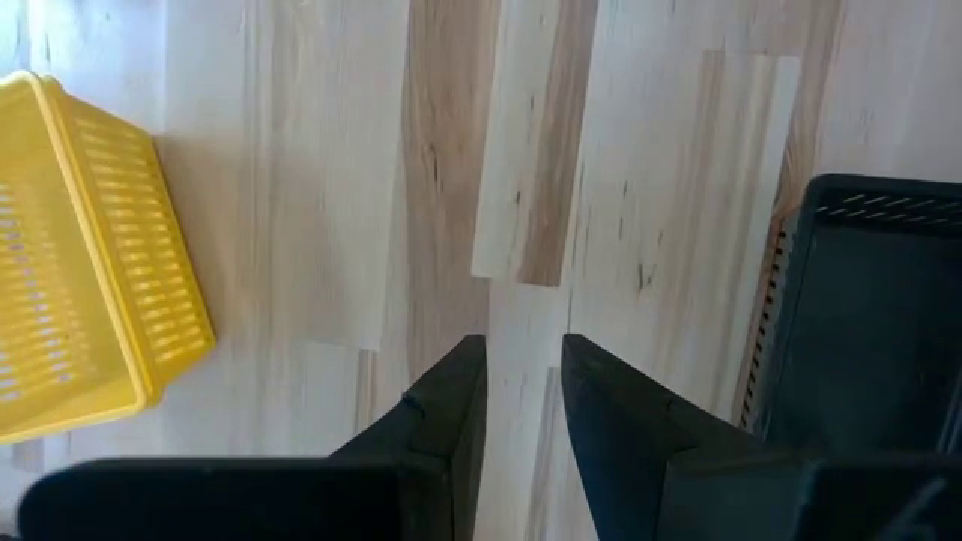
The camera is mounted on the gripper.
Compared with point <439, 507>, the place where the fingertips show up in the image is higher.
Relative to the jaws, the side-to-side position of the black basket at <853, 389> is 0.15 m right.
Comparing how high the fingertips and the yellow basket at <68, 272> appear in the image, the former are lower.
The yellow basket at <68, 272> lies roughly 0.31 m from the fingertips.
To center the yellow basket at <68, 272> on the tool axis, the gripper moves 0.25 m left and 0.04 m down.
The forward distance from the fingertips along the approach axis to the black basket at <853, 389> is 0.09 m.
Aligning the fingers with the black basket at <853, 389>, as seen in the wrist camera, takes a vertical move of 0.07 m down.
